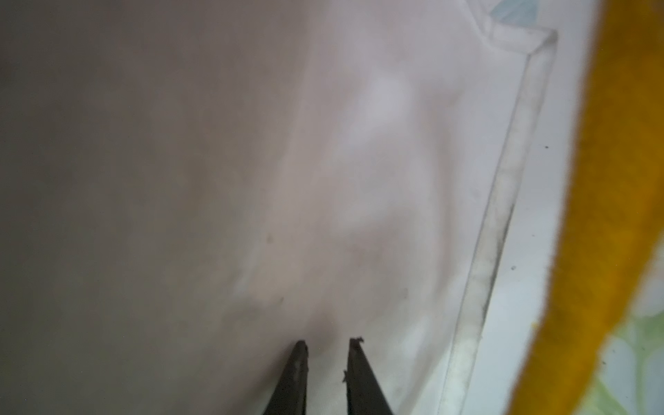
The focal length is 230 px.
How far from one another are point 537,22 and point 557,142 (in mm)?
87

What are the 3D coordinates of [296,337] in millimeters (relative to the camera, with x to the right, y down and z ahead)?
(-13, 50, 103)

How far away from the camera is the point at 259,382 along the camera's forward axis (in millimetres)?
97

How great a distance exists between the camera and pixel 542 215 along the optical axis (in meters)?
0.166

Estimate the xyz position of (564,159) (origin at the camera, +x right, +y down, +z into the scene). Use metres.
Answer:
(0.169, -0.038, 0.164)

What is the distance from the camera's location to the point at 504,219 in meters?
0.169

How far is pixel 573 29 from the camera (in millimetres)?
169

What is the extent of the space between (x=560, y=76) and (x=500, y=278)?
0.468 ft

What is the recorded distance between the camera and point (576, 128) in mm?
164

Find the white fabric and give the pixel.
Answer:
[250, 144]

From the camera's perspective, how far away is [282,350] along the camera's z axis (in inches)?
3.95

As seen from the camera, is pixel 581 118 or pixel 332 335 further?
pixel 581 118

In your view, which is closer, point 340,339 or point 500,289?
point 340,339

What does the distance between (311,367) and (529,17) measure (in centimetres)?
26.8

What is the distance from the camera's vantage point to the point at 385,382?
0.420 feet

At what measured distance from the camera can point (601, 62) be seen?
163mm

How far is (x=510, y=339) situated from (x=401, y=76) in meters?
0.183
